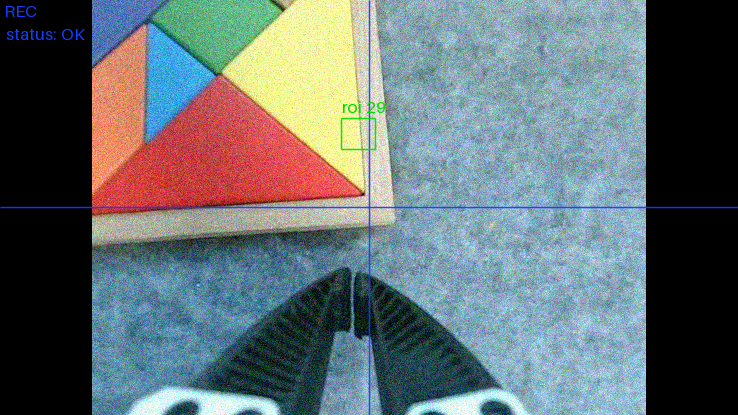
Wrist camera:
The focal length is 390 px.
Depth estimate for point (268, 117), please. 14.0 cm.
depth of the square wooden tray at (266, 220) 13.4 cm.
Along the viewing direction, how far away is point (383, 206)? 13.8 cm.
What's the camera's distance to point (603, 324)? 14.2 cm.
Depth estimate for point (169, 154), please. 13.6 cm.
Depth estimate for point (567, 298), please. 14.3 cm.
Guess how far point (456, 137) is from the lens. 15.3 cm.
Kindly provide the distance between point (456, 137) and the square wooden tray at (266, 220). 7.8 cm.
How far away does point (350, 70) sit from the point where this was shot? 14.6 cm.
